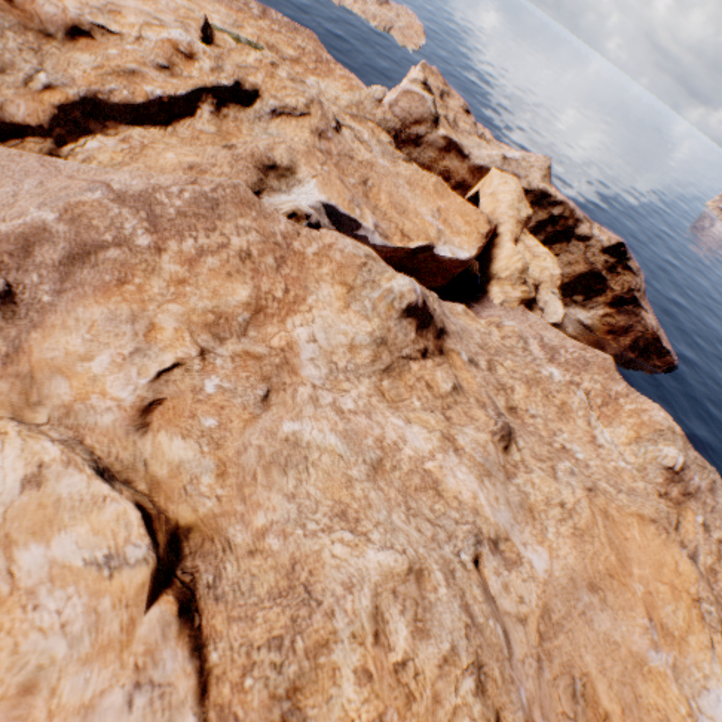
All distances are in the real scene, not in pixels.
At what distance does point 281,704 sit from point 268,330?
48.6 ft

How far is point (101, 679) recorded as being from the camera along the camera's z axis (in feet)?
35.3

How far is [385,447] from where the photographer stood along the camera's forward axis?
21069 millimetres

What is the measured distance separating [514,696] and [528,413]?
17.6 m

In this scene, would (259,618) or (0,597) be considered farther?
(259,618)

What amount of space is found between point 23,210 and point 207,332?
28.1 ft

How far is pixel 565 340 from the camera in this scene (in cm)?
4342

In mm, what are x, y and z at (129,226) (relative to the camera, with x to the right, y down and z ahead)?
(-10077, -5830, 20078)

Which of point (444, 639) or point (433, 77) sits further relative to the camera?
point (433, 77)

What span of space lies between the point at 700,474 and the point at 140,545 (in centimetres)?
4368

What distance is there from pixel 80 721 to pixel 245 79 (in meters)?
39.7

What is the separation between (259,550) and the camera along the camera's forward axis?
15.0 m

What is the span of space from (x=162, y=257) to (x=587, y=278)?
57828 millimetres

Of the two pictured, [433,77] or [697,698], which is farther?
[433,77]

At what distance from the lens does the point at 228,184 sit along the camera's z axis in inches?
983

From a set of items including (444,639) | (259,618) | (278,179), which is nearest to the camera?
(259,618)

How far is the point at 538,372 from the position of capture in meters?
33.8

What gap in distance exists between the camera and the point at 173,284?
20.2m

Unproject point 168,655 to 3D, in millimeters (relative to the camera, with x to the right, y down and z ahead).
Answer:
(-5080, 7762, 11863)

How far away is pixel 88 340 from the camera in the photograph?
1684 centimetres

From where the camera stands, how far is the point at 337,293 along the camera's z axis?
26313mm

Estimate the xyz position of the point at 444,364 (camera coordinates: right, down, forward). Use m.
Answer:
(4.68, 0.24, 27.64)

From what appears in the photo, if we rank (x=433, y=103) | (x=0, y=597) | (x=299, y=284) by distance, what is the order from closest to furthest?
(x=0, y=597)
(x=299, y=284)
(x=433, y=103)
